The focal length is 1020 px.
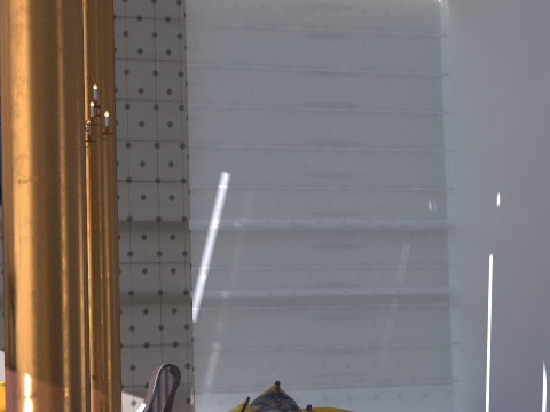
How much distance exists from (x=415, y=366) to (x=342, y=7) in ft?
15.4

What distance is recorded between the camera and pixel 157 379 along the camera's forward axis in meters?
8.76

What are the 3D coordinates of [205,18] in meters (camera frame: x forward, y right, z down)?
(12.86, -0.85, -2.29)

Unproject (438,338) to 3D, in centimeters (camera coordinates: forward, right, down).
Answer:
(1288, 209, 169)

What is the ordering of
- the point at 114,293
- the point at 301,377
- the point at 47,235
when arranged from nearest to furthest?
the point at 47,235 → the point at 114,293 → the point at 301,377

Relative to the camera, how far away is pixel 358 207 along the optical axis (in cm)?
1291

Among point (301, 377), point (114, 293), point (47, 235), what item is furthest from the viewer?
point (301, 377)

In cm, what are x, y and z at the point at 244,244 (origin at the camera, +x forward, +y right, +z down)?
(1255, -37, 48)

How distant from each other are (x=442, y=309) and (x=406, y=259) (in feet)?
2.66

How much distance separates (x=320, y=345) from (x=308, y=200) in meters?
1.81

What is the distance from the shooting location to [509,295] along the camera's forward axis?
11499mm

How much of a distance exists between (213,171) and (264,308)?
1796 millimetres

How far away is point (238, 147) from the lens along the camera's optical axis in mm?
12706

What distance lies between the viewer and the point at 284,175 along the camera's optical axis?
1277 centimetres

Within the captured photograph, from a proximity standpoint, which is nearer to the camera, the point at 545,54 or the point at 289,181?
the point at 545,54

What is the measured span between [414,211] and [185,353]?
11.3 ft

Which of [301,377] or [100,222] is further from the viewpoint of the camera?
[301,377]

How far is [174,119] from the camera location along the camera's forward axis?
12.8 m

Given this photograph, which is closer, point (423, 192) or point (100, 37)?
point (100, 37)

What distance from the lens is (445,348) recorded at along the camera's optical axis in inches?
507

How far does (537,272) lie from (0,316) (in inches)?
244

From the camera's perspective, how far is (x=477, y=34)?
12576 mm

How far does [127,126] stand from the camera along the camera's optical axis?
1263 centimetres
